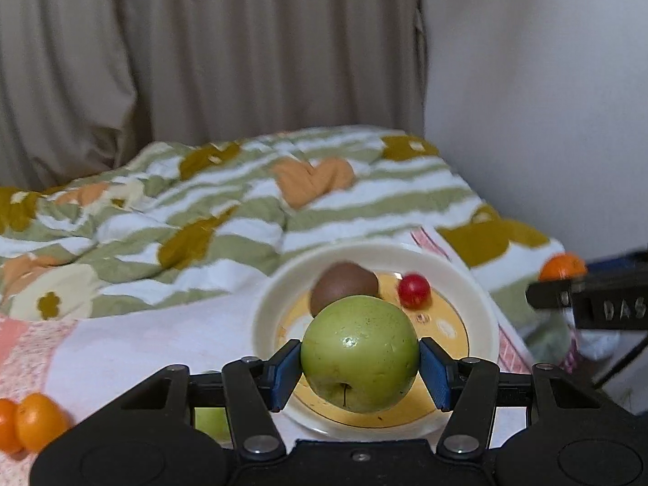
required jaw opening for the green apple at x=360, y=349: 0.05 m
